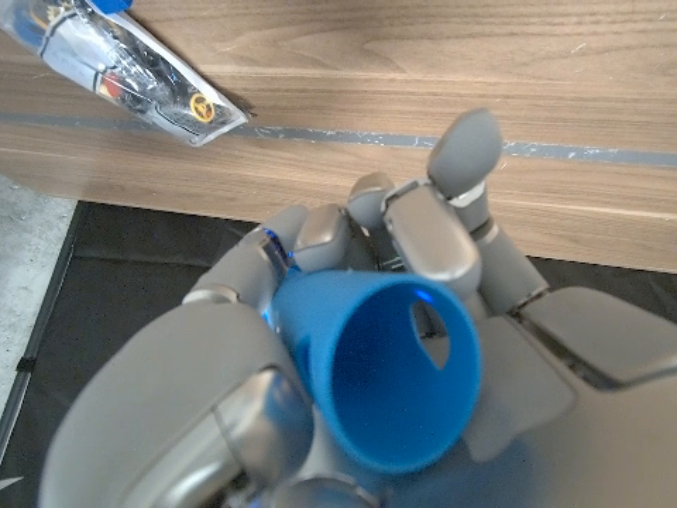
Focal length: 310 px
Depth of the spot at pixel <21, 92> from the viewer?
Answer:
41 cm
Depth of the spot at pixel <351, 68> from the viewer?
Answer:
26 cm
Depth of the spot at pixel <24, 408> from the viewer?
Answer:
68 cm
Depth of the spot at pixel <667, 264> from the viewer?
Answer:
43 cm
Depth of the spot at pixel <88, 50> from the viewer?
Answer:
26 cm
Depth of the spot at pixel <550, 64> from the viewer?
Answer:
22 cm
